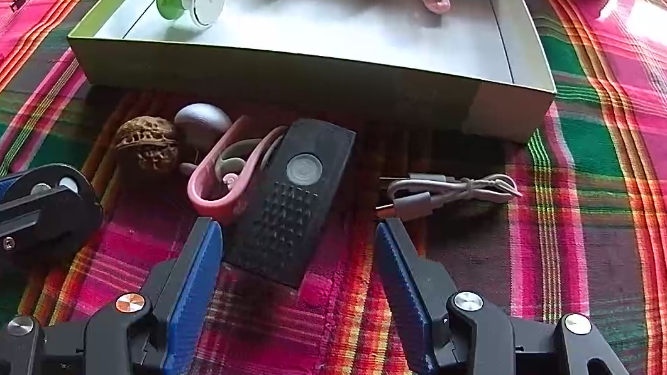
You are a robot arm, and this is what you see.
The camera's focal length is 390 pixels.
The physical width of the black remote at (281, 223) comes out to 3 centimetres.
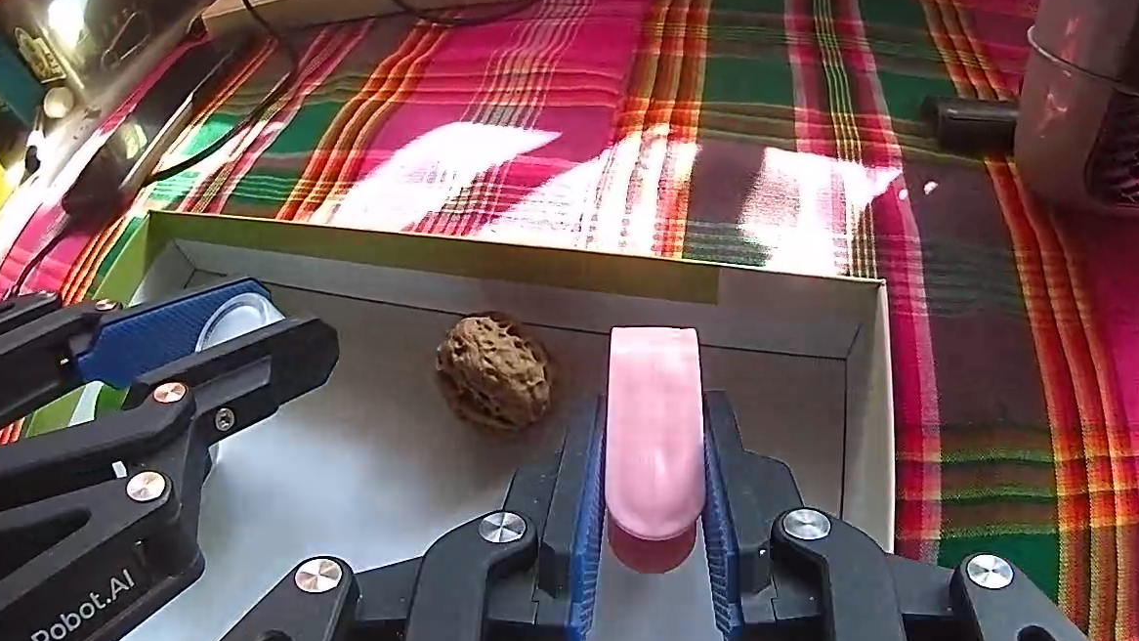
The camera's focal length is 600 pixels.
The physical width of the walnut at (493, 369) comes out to 3 centimetres.
